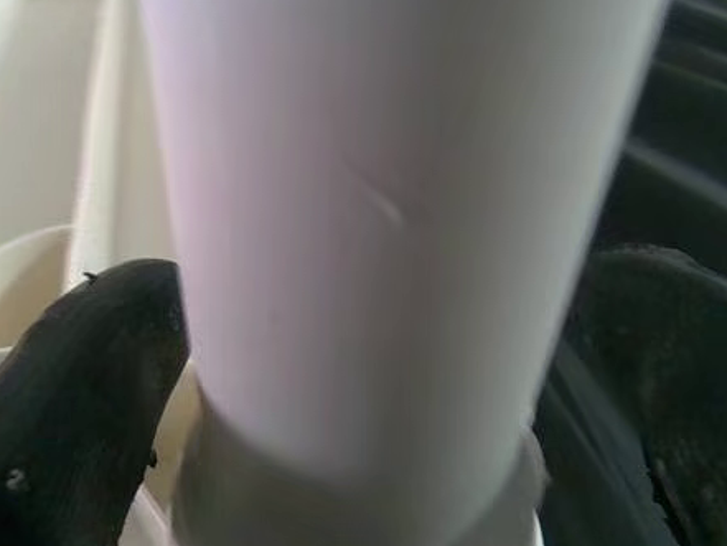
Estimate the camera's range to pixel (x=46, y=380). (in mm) 64 millimeters, roughly.
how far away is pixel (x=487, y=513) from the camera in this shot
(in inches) Estimated at 3.1 inches.
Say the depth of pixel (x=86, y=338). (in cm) I'd say 6.9 centimeters.
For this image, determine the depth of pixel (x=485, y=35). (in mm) Somewhere near 50 millimeters.
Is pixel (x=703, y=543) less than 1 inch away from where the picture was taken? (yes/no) no
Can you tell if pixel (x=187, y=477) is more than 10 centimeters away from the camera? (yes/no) no
